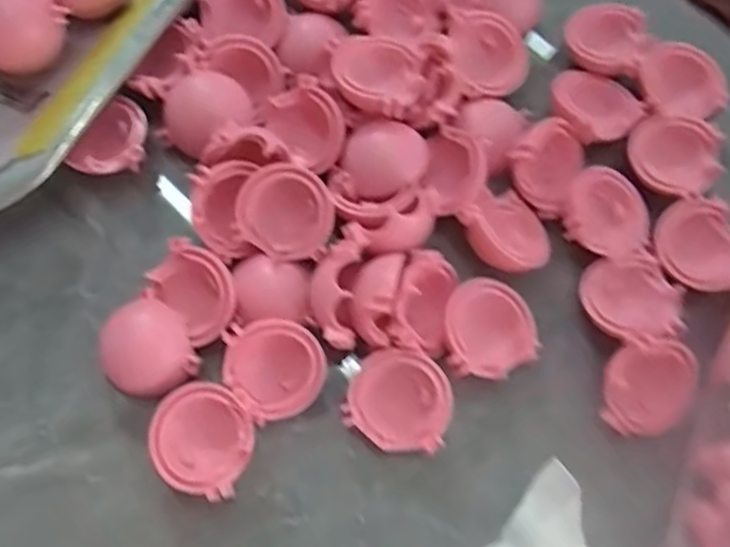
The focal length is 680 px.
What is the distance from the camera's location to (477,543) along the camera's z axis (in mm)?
204

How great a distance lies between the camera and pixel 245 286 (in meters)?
0.212

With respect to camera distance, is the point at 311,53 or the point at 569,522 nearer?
the point at 569,522

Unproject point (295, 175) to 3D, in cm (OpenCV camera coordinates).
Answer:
(-2.1, -3.0, 20.5)

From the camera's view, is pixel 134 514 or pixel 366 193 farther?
pixel 366 193

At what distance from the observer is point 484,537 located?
205 millimetres

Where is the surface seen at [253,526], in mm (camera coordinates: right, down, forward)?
(-33, 75, 200)

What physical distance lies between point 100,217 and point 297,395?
0.293 ft

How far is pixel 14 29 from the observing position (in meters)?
0.215

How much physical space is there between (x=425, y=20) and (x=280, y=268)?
0.107 metres

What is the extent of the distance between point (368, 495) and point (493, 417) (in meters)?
0.047

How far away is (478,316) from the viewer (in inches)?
8.30

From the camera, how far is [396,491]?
20.8cm

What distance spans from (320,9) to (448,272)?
0.104 meters

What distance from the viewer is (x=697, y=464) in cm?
20.2

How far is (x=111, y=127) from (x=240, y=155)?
46 millimetres

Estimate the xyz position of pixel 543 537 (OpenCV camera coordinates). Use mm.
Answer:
(52, 77, 199)

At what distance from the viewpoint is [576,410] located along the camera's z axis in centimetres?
21.9

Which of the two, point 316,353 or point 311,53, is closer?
point 316,353

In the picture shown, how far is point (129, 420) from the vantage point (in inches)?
8.06

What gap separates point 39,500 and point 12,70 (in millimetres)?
140
